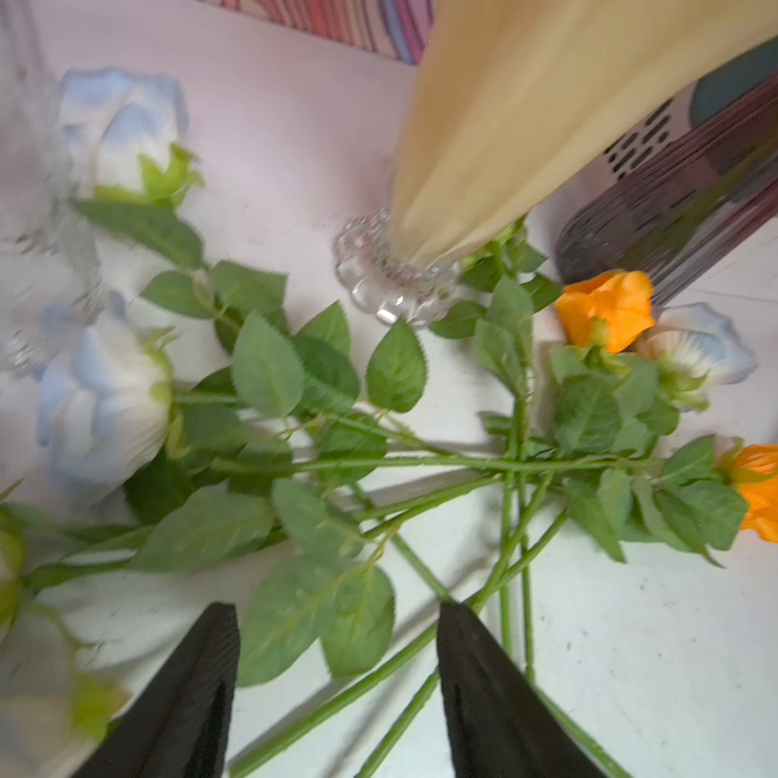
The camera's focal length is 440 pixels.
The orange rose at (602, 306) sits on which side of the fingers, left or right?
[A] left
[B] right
[B] right
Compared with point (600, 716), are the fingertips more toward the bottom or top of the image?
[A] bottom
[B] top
[B] top
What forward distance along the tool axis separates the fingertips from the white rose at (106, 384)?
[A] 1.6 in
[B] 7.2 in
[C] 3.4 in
[C] 3.4 in
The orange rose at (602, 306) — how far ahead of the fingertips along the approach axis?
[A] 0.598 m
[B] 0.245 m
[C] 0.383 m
[B] 0.245 m
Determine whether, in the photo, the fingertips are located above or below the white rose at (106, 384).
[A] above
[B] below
[B] below
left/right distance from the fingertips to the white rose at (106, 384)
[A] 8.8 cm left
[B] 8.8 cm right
[A] 8.8 cm left
